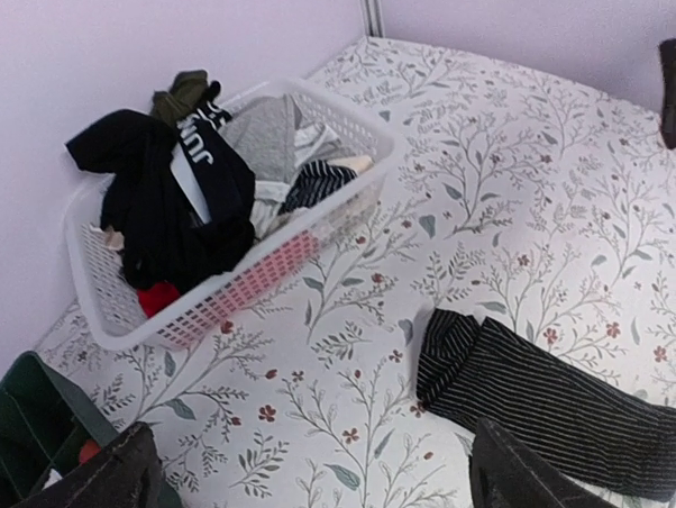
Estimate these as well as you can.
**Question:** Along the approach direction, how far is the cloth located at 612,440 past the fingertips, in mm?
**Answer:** Around 78 millimeters forward.

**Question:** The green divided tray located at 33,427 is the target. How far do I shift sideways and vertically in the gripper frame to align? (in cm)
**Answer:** You'd move 28.9 centimeters left and 19.9 centimeters down.

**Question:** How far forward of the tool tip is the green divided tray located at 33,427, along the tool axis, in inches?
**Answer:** Estimated 4.9 inches.

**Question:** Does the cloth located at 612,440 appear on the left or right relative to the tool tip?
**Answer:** The cloth located at 612,440? right.

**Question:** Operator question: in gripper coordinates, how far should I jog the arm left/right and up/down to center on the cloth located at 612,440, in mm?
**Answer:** It's 253 millimeters right and 154 millimeters down in the gripper's frame.

